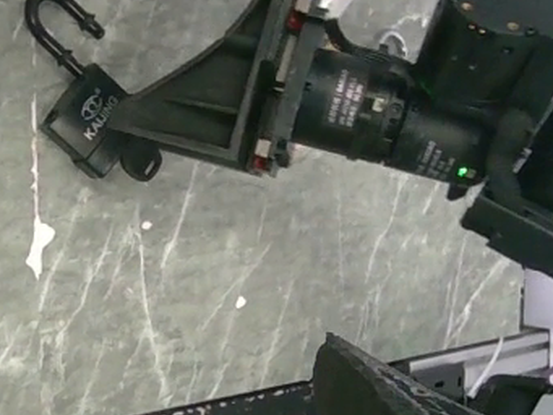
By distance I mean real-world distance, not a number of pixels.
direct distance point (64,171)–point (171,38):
0.128m
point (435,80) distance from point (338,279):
0.284m
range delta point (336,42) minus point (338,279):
-0.212m
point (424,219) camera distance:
0.712m
